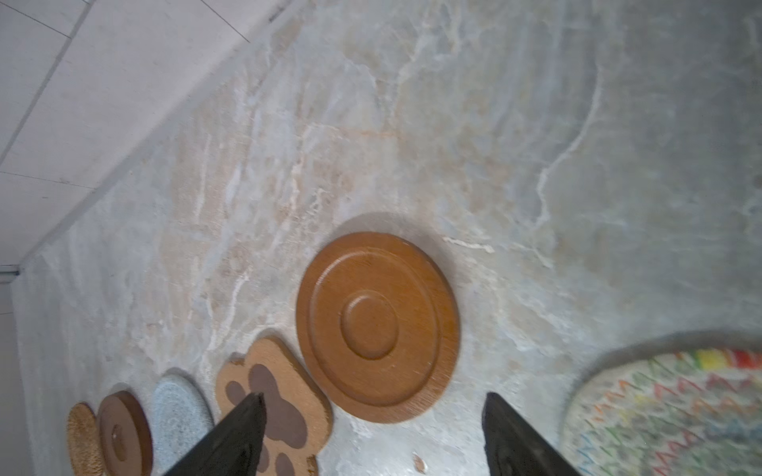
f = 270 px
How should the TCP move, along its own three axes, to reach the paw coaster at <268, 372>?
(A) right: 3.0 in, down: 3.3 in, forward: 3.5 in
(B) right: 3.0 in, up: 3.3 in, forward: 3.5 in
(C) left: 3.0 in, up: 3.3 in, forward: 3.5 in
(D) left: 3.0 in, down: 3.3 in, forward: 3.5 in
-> D
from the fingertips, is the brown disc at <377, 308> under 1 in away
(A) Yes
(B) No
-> B
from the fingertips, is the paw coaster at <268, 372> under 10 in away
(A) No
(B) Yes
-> B
